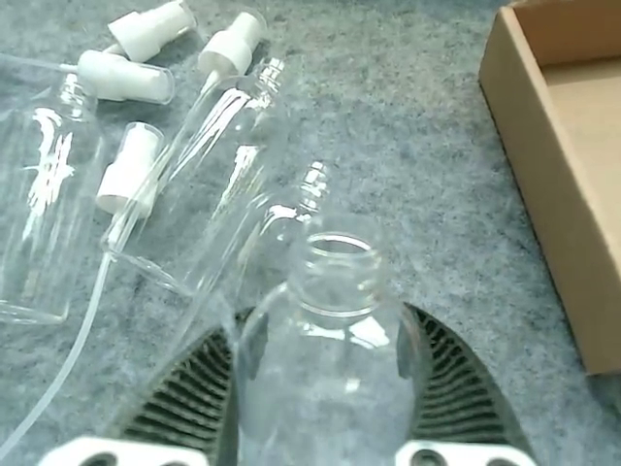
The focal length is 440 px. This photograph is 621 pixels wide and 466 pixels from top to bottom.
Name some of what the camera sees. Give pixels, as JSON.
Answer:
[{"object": "clear bottle", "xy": [324, 388]}]

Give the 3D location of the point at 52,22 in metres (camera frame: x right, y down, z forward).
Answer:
(-0.160, -0.125, 0.259)

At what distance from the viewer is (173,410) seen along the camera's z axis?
0.086 metres

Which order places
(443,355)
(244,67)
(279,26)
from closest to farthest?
1. (443,355)
2. (244,67)
3. (279,26)

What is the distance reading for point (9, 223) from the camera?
0.204 metres

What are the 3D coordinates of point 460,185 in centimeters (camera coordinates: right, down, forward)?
(6.4, -2.2, 20.3)

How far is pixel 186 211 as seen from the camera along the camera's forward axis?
20.3 cm

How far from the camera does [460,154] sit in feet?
0.688

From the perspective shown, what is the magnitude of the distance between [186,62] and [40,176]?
95mm

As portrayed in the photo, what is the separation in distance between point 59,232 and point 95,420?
0.283ft

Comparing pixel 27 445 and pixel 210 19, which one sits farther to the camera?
pixel 210 19

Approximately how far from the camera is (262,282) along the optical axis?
0.614ft

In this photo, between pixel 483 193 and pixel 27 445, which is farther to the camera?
pixel 483 193

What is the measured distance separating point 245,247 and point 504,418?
13.4cm

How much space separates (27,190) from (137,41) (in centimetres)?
9.3

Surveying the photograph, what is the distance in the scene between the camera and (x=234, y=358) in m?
0.105

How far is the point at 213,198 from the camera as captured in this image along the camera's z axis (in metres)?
0.205

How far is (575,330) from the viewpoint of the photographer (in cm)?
17.0
